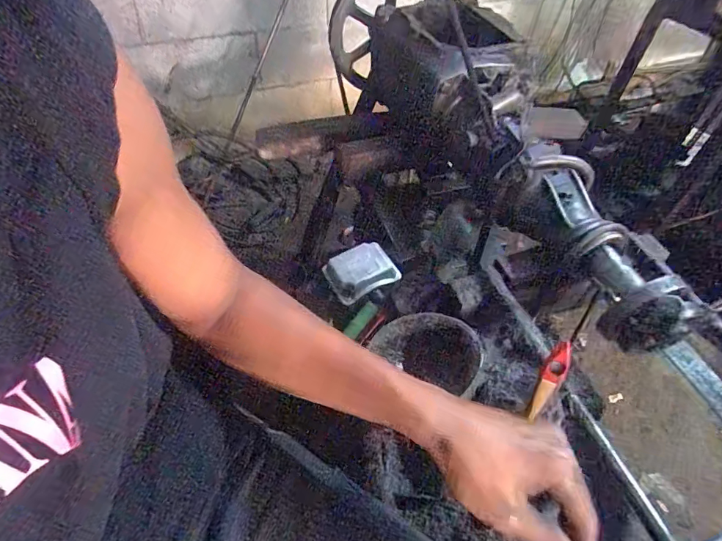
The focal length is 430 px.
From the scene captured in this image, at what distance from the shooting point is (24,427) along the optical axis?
0.22m

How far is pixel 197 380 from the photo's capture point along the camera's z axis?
1.185 ft

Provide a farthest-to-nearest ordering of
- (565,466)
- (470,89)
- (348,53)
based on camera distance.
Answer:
(348,53)
(470,89)
(565,466)

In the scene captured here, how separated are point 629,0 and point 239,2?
5.194 feet

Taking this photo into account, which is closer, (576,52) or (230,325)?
(230,325)

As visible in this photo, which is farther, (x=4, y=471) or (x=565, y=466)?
(x=565, y=466)

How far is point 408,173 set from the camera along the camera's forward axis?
0.73 metres

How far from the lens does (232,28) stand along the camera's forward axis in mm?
1454

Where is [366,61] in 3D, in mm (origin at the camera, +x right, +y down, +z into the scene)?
(11, -417, 858)

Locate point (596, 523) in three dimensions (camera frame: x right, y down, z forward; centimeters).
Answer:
(15.4, 16.5, 28.1)

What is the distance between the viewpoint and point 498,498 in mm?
276

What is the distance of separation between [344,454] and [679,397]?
1.12 meters

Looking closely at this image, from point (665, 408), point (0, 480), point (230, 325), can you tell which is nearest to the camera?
point (0, 480)

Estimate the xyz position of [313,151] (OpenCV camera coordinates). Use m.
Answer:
(-0.087, -0.220, 0.796)

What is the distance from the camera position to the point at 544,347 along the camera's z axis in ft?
1.45

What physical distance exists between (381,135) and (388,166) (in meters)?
0.06

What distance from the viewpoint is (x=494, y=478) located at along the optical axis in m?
0.28

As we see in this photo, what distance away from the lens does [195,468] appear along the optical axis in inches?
13.90

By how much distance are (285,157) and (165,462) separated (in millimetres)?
599

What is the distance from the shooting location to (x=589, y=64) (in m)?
2.09

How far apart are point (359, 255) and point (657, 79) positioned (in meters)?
2.49

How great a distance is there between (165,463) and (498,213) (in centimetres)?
52.1
